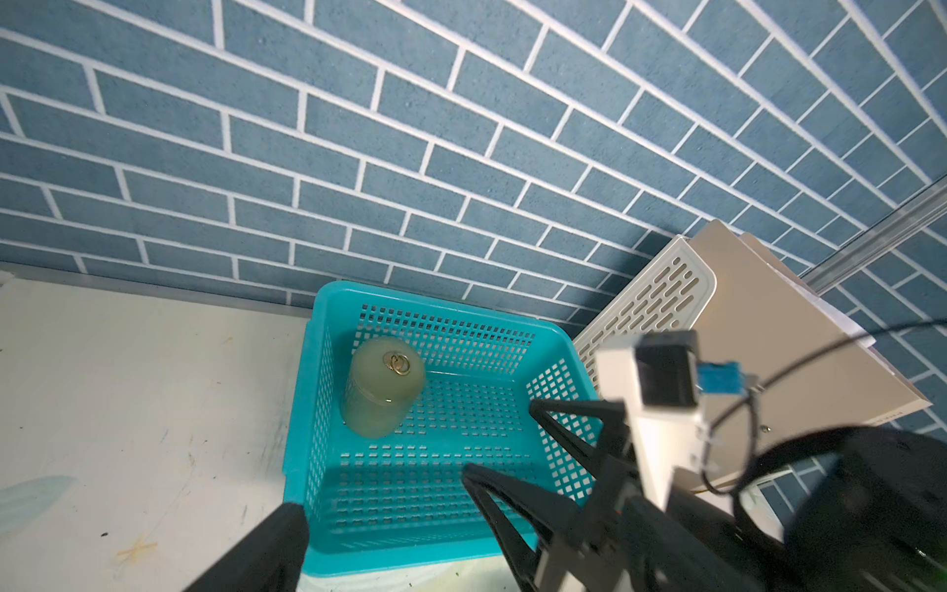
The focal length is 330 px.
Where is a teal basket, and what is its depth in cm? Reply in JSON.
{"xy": [392, 512], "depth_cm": 35.2}
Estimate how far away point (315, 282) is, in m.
0.46
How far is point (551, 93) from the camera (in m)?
0.33
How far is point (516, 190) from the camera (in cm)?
40.5
